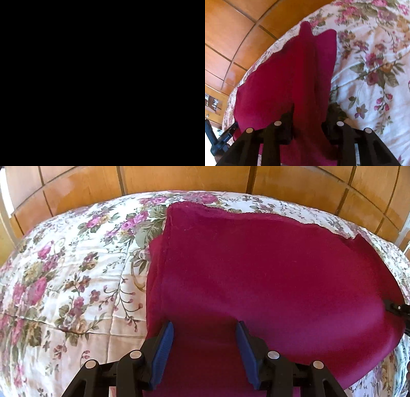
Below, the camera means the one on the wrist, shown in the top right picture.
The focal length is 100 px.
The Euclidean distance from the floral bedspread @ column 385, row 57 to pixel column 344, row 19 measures 14 centimetres.
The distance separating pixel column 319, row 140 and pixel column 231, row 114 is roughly 62 centimetres.
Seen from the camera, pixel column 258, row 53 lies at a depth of 52 centimetres.
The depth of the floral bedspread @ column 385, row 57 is 9 centimetres.
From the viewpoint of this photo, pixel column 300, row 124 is 9 centimetres away.
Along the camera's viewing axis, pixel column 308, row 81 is 12 centimetres out.
